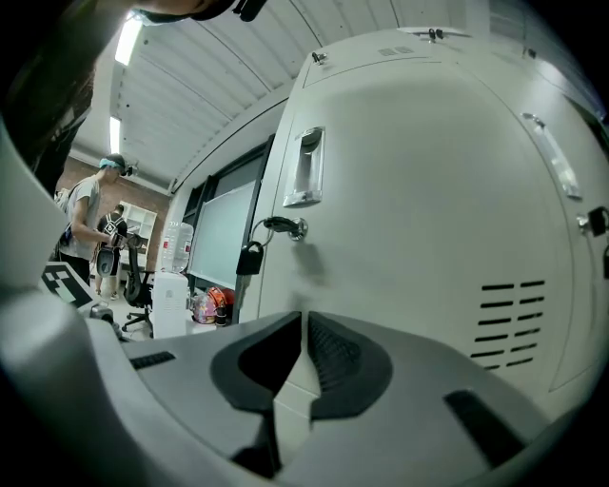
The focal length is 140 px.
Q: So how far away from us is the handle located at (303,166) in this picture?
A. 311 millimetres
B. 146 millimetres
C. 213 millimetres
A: B
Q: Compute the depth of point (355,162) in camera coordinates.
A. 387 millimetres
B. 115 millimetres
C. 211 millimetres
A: B
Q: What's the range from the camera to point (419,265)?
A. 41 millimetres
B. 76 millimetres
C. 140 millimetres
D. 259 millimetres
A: B
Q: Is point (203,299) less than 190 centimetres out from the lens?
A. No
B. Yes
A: B
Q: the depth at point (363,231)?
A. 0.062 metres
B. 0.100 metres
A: B
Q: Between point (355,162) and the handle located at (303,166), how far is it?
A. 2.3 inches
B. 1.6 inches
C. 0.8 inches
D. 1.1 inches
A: A
